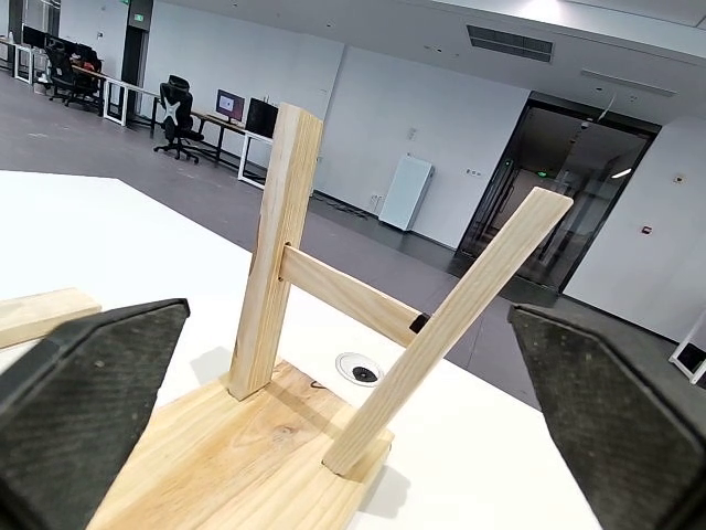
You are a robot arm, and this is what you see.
**Question:** camera to pixel (156, 216) distance pls
A) 35 cm
B) 60 cm
**Answer:** B) 60 cm

**Question:** In terms of distance from the camera, by what margin does pixel (487, 411) exceed pixel (49, 315)?
A) 11 cm
B) 1 cm
C) 2 cm
D) 5 cm
**Answer:** A) 11 cm

**Question:** How far is it from pixel (420, 497) over to pixel (238, 436)?
A) 6 cm
B) 9 cm
C) 15 cm
**Answer:** C) 15 cm

**Question:** For my depth test, please say which of pixel (269, 453) and pixel (207, 350) is the farther object.
A) pixel (207, 350)
B) pixel (269, 453)
**Answer:** A) pixel (207, 350)

**Question:** What's the z-distance of pixel (420, 497) from the camera?
A) 26 cm
B) 14 cm
C) 7 cm
D) 48 cm
**Answer:** A) 26 cm

